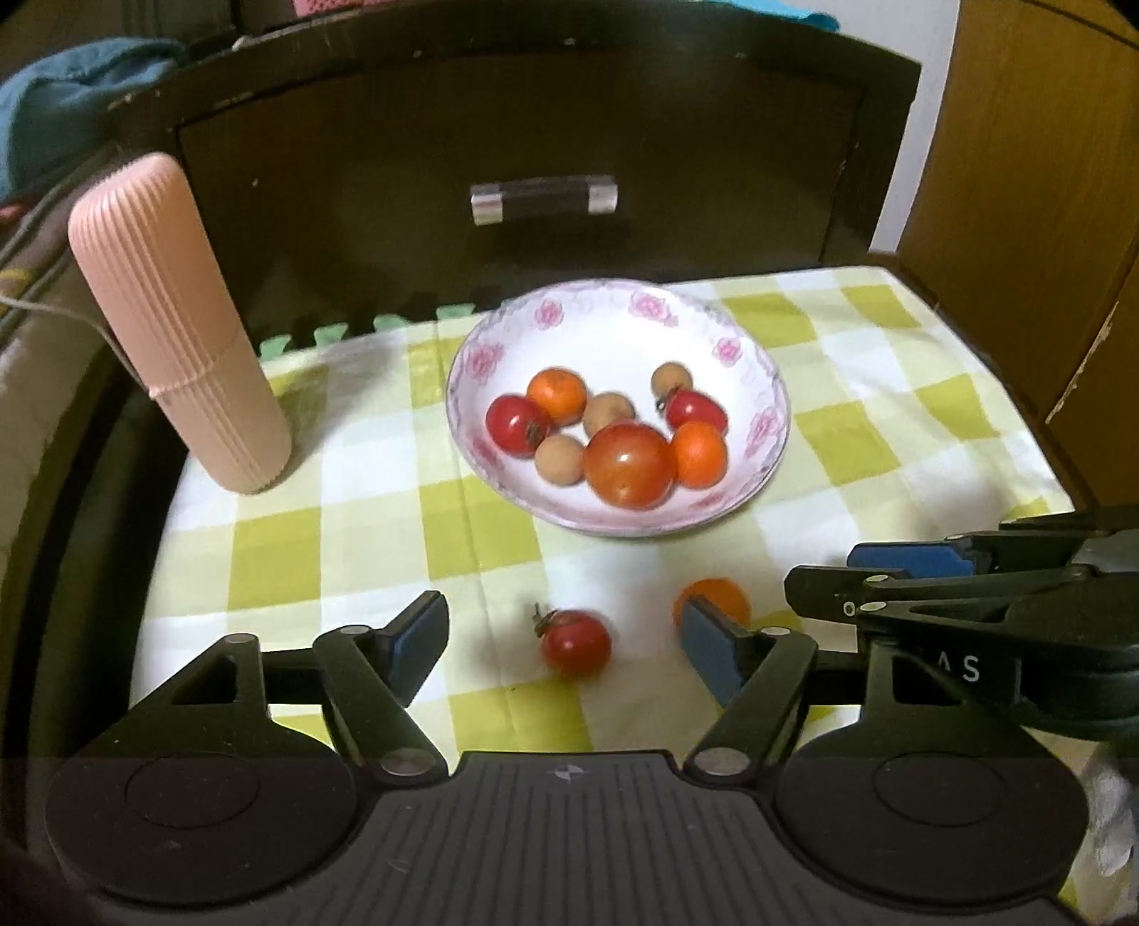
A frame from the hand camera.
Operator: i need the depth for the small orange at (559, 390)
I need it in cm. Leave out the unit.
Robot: 27.6
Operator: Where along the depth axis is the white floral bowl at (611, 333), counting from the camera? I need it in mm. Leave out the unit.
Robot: 332
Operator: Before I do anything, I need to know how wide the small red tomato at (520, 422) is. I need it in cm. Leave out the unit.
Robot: 3.2
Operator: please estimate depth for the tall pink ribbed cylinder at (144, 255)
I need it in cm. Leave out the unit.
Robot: 14.3
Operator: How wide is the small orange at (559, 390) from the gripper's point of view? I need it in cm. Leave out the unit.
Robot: 3.2
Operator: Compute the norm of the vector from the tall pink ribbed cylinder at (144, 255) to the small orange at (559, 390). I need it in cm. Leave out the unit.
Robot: 21.2
